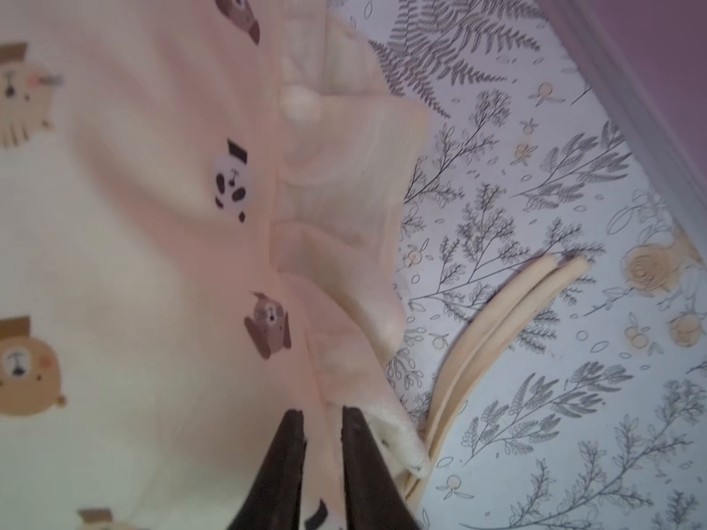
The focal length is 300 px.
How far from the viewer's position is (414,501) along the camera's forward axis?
0.20 m

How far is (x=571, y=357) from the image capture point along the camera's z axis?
0.668ft

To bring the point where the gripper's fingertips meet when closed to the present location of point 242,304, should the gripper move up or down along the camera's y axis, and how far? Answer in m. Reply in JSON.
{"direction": "up", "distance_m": 0.036}

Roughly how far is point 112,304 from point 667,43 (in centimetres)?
34.0

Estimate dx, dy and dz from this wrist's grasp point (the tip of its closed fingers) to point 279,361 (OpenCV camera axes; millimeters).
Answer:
(-18, -15, 16)

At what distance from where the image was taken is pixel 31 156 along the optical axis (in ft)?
0.25

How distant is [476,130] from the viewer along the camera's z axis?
21.3 centimetres

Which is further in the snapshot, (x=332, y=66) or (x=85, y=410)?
(x=332, y=66)

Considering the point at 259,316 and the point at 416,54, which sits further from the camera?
the point at 416,54

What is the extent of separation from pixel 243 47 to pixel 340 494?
0.628ft

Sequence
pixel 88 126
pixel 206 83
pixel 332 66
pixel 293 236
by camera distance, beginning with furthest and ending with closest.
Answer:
pixel 332 66 > pixel 293 236 > pixel 206 83 > pixel 88 126

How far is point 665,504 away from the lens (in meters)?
0.20

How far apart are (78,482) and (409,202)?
0.671 feet

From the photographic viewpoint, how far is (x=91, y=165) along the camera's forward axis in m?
0.08

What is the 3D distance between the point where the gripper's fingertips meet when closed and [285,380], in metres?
0.02

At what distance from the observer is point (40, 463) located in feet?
0.27

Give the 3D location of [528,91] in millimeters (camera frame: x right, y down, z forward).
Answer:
(116, -109, 214)

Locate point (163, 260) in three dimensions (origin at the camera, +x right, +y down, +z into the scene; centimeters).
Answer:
(-6.0, -0.1, 8.7)

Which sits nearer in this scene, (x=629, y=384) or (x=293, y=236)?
(x=293, y=236)

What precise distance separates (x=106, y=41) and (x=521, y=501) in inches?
11.64

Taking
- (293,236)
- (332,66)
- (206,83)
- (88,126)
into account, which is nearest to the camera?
(88,126)

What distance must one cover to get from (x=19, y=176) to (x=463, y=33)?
258 millimetres

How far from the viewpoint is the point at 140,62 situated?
3.54 inches

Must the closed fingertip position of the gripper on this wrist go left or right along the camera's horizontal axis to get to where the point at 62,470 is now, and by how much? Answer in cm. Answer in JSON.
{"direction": "left", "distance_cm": 8.0}

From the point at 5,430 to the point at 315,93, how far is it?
195mm

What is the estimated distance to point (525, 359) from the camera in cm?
20.4

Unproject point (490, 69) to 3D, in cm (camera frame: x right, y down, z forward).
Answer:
(9.3, -12.6, 21.5)
